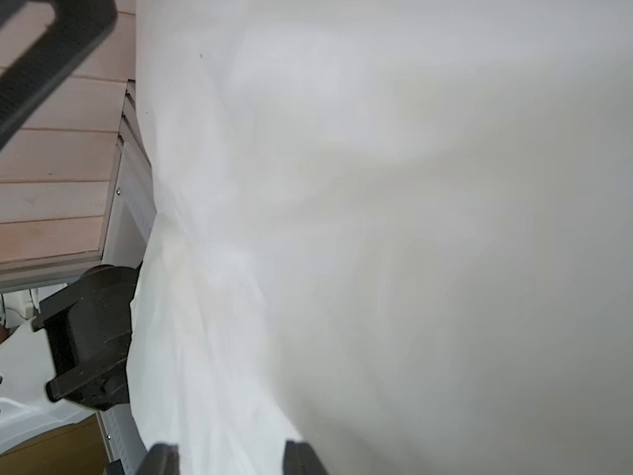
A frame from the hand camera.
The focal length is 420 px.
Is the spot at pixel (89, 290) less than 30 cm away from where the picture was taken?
Yes
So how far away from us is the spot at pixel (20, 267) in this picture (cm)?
Somewhere near 51.6 cm.
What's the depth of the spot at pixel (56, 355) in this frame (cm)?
Depth: 23.2 cm.
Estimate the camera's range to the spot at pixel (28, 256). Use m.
It's about 0.522 m away.
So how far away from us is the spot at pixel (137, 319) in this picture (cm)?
Somewhere near 23.3 cm.
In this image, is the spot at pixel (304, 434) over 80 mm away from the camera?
Yes
